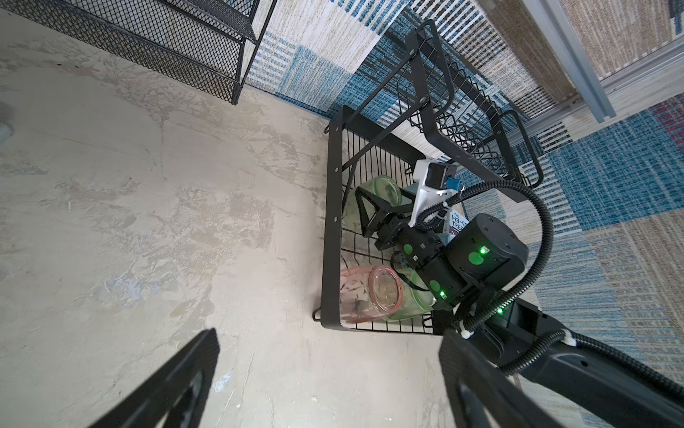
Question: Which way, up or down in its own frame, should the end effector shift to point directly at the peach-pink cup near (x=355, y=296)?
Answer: down

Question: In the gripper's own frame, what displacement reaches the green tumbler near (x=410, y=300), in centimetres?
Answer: right: 12.4 cm / down: 19.9 cm / forward: 20.7 cm

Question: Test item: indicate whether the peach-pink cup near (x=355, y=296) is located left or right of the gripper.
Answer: right

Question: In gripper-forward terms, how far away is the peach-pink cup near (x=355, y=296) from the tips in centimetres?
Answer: roughly 18.8 cm

